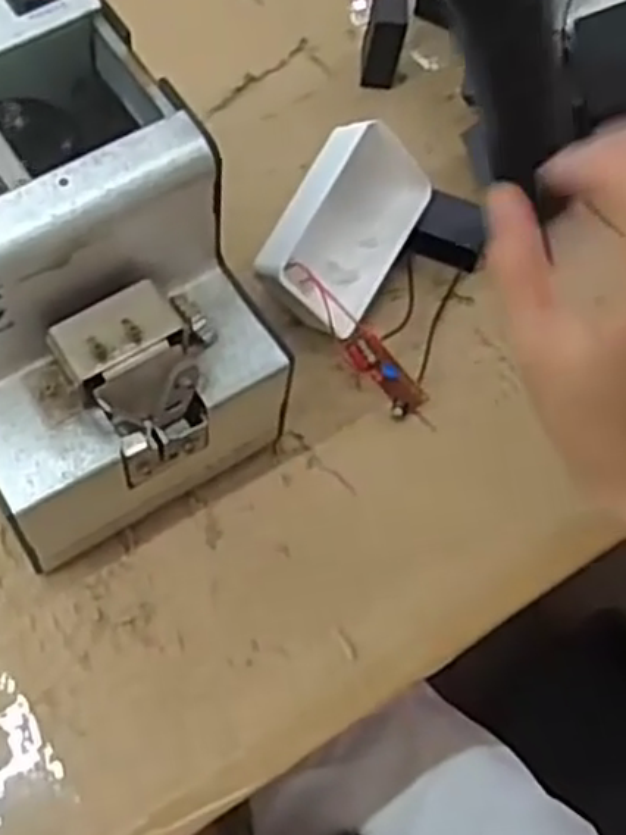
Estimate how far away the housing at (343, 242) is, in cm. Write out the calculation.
Endpoints: (394, 132), (288, 310)
Physical size ≈ 9.7 cm
Apparent size = √((394 − 288)² + (310 − 132)²) = 207 px
Focal length ≈ 970 px
Depth = focal length × physical size / apparent size = 970 × 9.7 / 207 = 45.5 cm
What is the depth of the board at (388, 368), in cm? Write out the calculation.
Endpoints: (352, 334), (416, 410)
Physical size ≈ 4.6 cm
Apparent size = √((416 − 352)² + (410 − 334)²) = 99 px
Depth = focal length × physical size / apparent size = 970 × 4.6 / 99 = 45.1 cm
